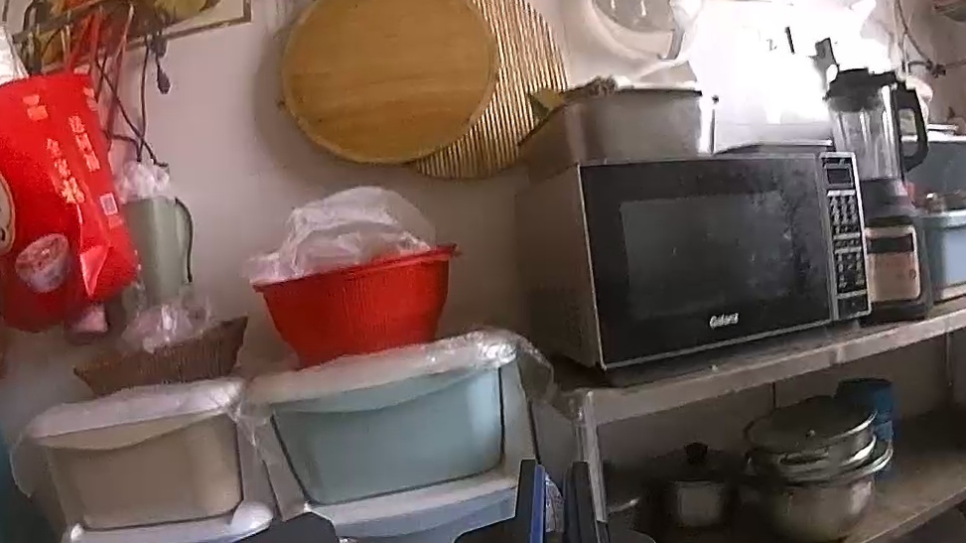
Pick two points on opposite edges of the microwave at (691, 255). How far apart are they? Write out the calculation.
Actual size ≈ 25.3 cm
Edges: (682, 159), (701, 350)
Apparent size = √((701 − 682)² + (350 − 159)²) = 192 px
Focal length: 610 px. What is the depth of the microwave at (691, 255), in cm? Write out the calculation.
Distance = focal length × actual size ÷ apparent size = 610 × 25.3 ÷ 192 = 80.4 cm
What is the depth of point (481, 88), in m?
1.00
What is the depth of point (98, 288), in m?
0.74
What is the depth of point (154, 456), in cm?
64.4
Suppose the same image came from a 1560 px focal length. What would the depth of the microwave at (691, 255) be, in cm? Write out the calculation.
Distance = focal length × actual size ÷ apparent size = 1560 × 25.3 ÷ 192 = 205.6 cm
